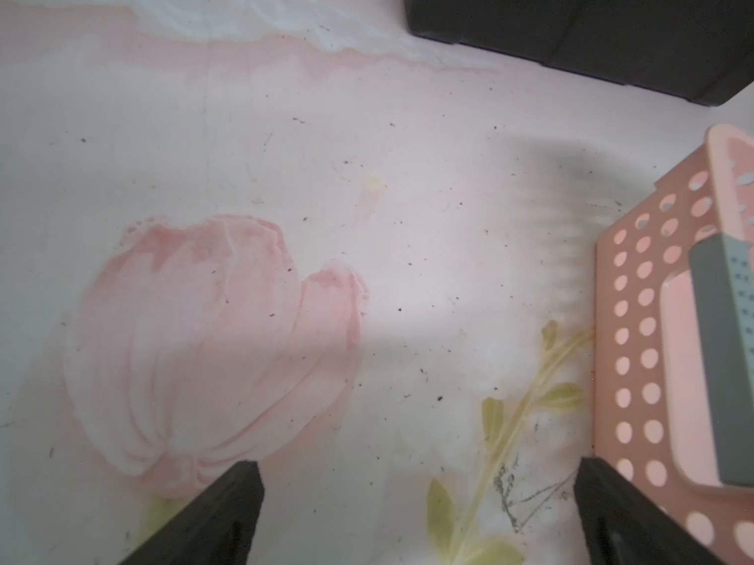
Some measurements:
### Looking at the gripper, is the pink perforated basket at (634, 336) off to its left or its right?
right

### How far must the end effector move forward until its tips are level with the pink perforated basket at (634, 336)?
about 0.072 metres

